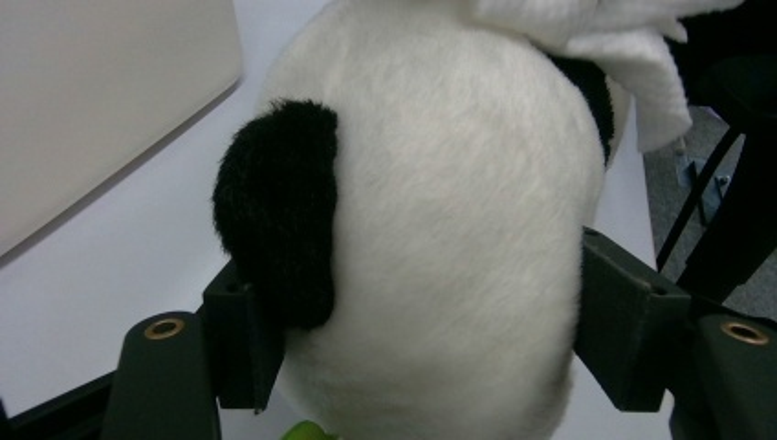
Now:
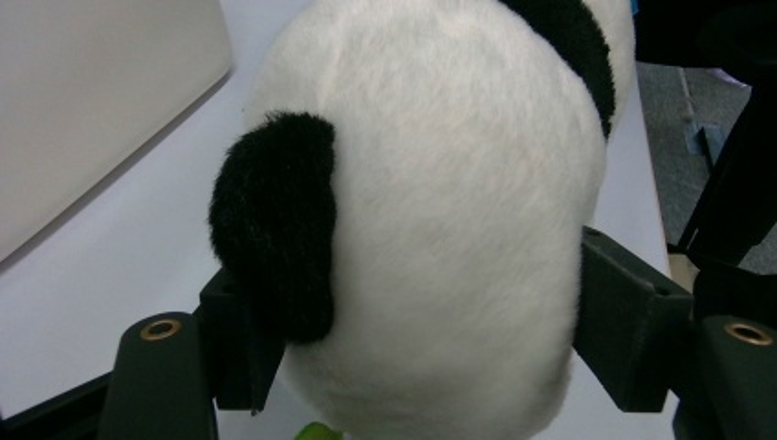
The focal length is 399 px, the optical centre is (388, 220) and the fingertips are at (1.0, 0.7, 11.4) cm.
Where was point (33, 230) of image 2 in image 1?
[30, 230]
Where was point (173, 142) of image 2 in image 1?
[176, 147]
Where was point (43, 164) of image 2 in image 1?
[45, 165]
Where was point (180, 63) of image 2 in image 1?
[191, 70]
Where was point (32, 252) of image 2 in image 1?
[26, 252]
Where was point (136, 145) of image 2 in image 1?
[139, 150]
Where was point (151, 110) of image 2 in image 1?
[158, 116]
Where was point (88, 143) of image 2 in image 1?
[93, 147]
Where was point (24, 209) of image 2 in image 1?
[22, 209]
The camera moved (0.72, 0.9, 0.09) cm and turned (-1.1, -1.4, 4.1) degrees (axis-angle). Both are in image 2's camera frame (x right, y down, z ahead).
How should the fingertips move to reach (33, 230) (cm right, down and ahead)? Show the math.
Same point in image 1: (30, 230)
Lens distortion: small
With the camera's turn undone = (30, 230) rotated by (1.1, 1.4, -4.1) degrees = (49, 247)
Disparity in y = 247 - 230 = 17 px
Pixels from centre = 247 - 220 = 27 px
Depth = (focal length * move down - pixels from centre * move ahead) / disparity = (399 * 0.9 - 27 * 0.09) / 17 = (359.1 - 2.43) / 17 = 356.67 / 17 = 21.0 cm
Right of the camera ≈ -18.9 cm
Down from the camera ≈ 0.5 cm
Offset = (right, down, depth) - fingertips = (-18.9, 0.5, 21.0) - (1.0, 0.7, 11.4) = (-19.9, -0.2, 9.6) cm
Would the fingertips close on that exact spot? no
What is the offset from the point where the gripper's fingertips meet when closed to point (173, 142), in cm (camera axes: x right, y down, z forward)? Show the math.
Same point in image 1: (176, 147)
Lens distortion: small
With the camera's turn undone = (176, 147) rotated by (1.1, 1.4, -4.1) degrees = (183, 155)
Disparity in y = 155 - 142 = 13 px
Pixels from centre = 155 - 220 = -65 px
Depth = (focal length * move down - pixels from centre * move ahead) / disparity = (399 * 0.9 - (-65) * 0.09) / 13 = (359.1 - (-5.85)) / 13 = 364.95 / 13 = 28.1 cm
Right of the camera ≈ -15.3 cm
Down from the camera ≈ -5.5 cm
Offset = (right, down, depth) - fingertips = (-15.3, -5.5, 28.1) - (1.0, 0.7, 11.4) = (-16.3, -6.2, 16.7) cm
Would the fingertips close on that exact spot? no
